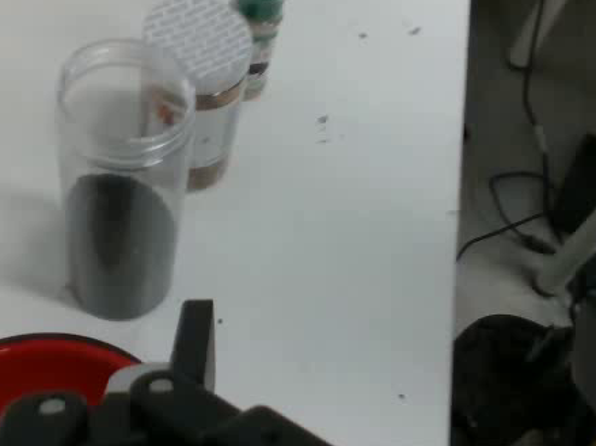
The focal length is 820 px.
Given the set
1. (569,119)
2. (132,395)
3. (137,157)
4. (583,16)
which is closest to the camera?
(132,395)

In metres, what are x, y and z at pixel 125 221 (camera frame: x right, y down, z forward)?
(-0.085, -0.001, 0.403)

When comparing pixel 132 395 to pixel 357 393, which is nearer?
pixel 132 395

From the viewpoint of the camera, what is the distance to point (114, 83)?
38.6 cm

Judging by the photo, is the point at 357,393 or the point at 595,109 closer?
the point at 357,393

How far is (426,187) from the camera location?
58.8 centimetres

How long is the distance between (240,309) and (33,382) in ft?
0.46

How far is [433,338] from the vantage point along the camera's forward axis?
0.53 m

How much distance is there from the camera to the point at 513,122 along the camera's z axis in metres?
1.39

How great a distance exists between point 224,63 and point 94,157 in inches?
4.95

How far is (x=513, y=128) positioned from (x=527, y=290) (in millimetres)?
302

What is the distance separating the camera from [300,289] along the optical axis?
1.724ft

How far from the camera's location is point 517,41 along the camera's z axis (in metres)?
1.41

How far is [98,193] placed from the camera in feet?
1.26

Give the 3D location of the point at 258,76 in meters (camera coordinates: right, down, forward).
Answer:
(-0.028, -0.105, 0.586)

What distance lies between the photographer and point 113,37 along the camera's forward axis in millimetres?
605

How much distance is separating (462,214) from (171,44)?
0.88 m
